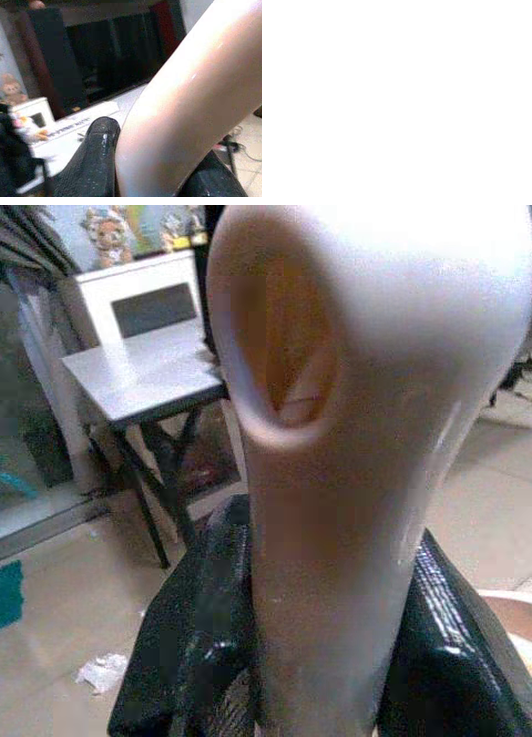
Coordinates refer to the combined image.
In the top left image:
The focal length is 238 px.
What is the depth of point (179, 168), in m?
0.060
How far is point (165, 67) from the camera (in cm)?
6.4
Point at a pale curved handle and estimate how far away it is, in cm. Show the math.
Position in the image: (195, 100)
Edge pixels: (165, 64), (241, 121)
Size in the image = sqrt((241 - 165)^2 + (121 - 64)^2) = 95 px
Actual size ≈ 2.4 cm
Depth = focal length * actual size / size in the image = 238 * 2.4 / 95 = 6.0 cm
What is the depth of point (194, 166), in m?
0.062
